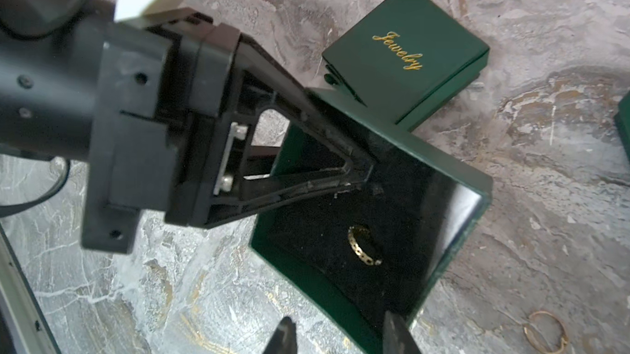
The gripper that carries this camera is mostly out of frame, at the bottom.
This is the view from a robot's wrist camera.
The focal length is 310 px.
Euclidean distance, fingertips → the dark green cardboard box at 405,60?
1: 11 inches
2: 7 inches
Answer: 2
